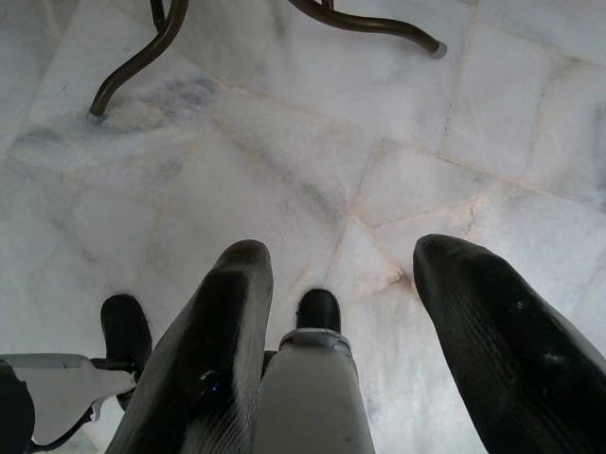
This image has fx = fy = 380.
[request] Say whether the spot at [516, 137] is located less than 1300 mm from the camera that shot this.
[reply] yes
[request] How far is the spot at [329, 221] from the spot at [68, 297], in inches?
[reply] Somewhere around 18.8 in.
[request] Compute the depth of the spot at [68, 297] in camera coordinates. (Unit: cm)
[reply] Its depth is about 66.6 cm.
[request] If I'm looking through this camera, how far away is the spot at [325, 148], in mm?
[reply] 672 mm, roughly.
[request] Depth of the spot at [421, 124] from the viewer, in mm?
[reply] The spot at [421, 124] sits about 669 mm away.
